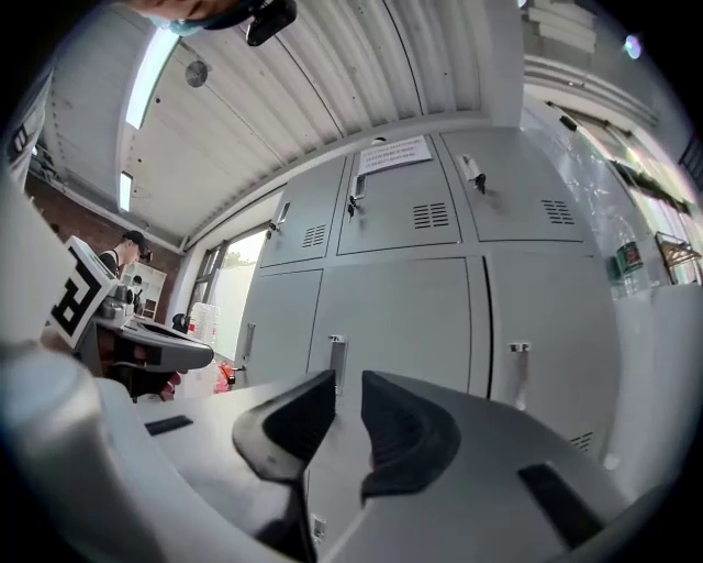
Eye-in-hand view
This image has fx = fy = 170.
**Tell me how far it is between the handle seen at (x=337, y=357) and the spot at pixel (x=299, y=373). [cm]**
roughly 9.9 centimetres

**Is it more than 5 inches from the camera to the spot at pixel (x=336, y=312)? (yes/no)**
yes

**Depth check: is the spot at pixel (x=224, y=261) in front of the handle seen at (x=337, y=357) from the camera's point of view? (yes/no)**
no

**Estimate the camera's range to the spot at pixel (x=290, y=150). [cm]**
roughly 134.6 centimetres

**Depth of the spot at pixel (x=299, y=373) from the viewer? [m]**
roughly 0.312 metres

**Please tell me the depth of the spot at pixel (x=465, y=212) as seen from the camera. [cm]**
roughly 27.2 centimetres

